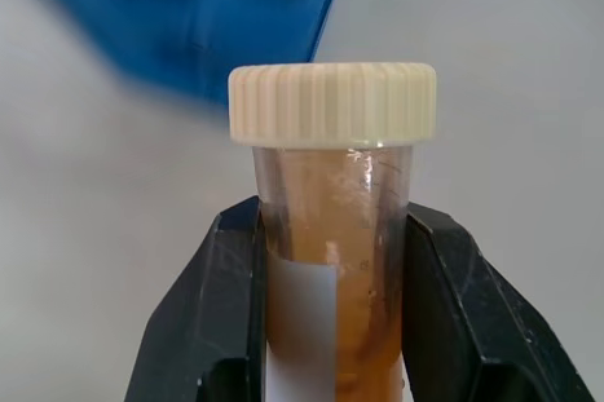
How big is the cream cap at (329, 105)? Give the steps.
True size ≈ 3.3 cm
Endpoints: (229, 105), (435, 105)
Apparent size = 435 − 229 = 206 px
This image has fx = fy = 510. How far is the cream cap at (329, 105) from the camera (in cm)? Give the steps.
Depth = focal length × true size ÷ apparent size = 510 × 3.3 ÷ 206 = 8.2 cm
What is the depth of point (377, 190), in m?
0.080
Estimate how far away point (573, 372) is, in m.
0.063
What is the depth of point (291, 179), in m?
0.081
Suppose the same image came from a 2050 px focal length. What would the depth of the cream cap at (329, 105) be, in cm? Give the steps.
Depth = focal length × true size ÷ apparent size = 2050 × 3.3 ÷ 206 = 32.8 cm
